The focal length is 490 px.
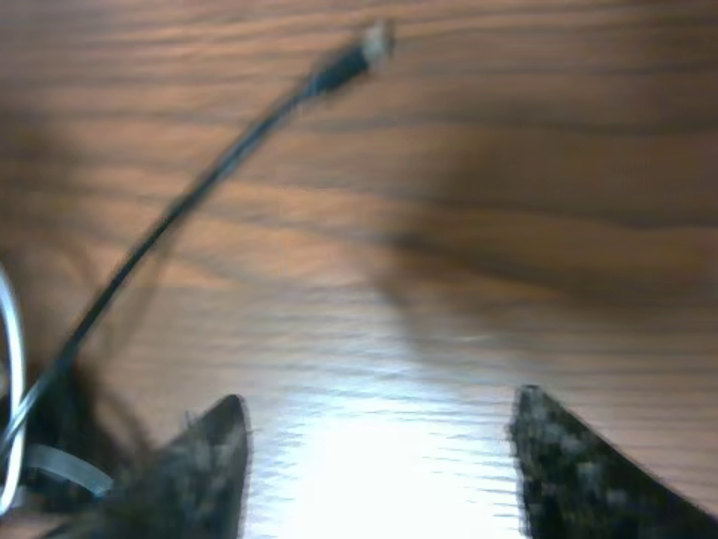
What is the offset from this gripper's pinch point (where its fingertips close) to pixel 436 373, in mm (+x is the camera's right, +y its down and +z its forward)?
(22, -3, 52)

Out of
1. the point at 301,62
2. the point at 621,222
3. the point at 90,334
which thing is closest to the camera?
the point at 621,222

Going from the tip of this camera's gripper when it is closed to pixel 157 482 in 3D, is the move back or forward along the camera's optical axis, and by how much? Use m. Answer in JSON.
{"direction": "back", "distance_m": 0.031}

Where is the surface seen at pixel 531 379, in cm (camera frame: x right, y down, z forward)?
(5.0, 3.2, 14.0)

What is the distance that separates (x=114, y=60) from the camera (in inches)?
6.96

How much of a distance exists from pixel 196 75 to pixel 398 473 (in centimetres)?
14.8

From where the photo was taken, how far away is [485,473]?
14.4 centimetres

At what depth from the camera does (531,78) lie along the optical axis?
0.140 metres

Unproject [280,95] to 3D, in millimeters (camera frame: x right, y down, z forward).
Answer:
(-26, -57, 160)

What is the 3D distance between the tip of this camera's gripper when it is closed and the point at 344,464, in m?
0.067

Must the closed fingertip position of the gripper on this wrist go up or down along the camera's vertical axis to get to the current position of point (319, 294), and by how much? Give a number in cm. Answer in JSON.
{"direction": "up", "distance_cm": 2.7}

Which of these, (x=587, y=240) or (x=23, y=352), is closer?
(x=587, y=240)

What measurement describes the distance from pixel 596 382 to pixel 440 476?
0.054 meters

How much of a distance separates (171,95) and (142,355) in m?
0.093

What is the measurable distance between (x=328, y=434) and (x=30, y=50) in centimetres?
18.2

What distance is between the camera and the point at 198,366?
16.8 centimetres

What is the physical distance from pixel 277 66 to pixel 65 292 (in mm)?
115

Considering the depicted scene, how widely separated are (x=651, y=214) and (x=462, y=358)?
0.066 m

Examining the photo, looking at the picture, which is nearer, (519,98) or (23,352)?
(519,98)

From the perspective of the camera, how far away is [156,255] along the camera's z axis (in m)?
0.173

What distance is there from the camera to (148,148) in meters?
0.173

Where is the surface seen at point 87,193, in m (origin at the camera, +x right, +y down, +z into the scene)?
(-0.100, -0.028, 0.180)

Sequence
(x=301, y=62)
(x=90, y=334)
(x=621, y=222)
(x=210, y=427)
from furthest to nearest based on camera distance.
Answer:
(x=90, y=334)
(x=301, y=62)
(x=621, y=222)
(x=210, y=427)

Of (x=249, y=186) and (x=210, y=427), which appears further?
(x=249, y=186)

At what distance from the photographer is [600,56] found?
0.135m

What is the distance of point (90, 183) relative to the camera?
0.180 metres

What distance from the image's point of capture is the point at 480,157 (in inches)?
5.65
